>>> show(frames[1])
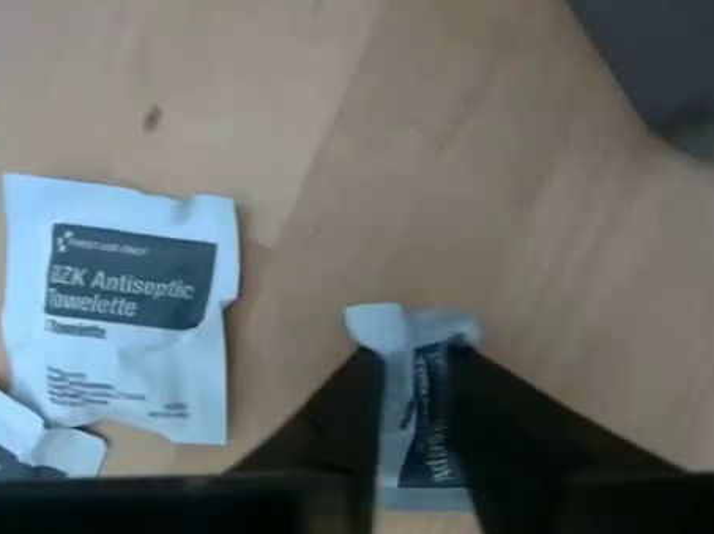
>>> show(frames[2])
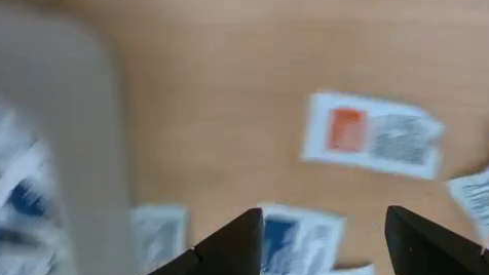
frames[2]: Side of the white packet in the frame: right.
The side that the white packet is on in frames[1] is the left.
